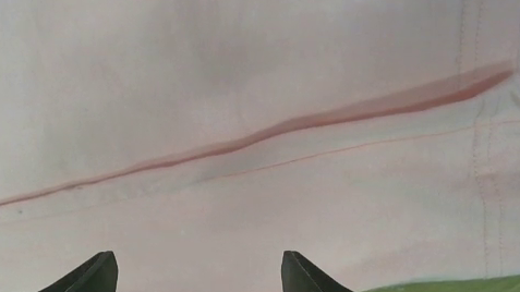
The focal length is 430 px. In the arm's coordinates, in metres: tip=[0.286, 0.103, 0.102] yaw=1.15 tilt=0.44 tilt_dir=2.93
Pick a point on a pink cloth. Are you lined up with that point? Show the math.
Pink cloth: at (201, 110)
Where the gripper would land: (219, 171)
Gap right in the picture ≈ -0.008 m
Gap up in the picture ≈ 0.033 m
Picture right, in the arm's axes = (cos(yaw), sin(yaw)) = (cos(1.15), sin(1.15)) = (0.408, 0.913)
Picture up, in the arm's axes = (-sin(yaw), cos(yaw)) = (-0.913, 0.408)
Move = gap right · picture right + gap up · picture up = -0.008 · (0.408, 0.913) + 0.033 · (-0.913, 0.408) = (-0.033, 0.006) m
Goal = tip + move = (0.286, 0.103) + (-0.033, 0.006) = (0.253, 0.109) m
Distance to move = √((-0.033)² + 0.006²) = 0.034 m
Lined up (within 0.02 m)? 0.034 ≥ 0.02, so no
